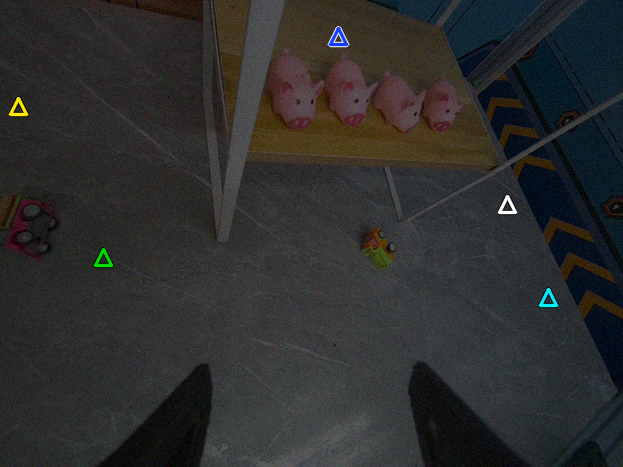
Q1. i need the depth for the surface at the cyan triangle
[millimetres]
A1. About 516 millimeters

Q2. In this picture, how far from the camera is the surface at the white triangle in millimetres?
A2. About 565 millimeters

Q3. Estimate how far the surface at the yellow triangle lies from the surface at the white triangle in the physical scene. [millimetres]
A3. About 791 millimeters

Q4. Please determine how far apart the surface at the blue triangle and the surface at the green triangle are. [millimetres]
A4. About 307 millimeters

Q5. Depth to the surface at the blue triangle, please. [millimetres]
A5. About 250 millimeters

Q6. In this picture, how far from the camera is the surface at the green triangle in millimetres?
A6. About 261 millimeters

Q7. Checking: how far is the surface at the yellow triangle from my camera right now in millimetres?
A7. About 273 millimeters

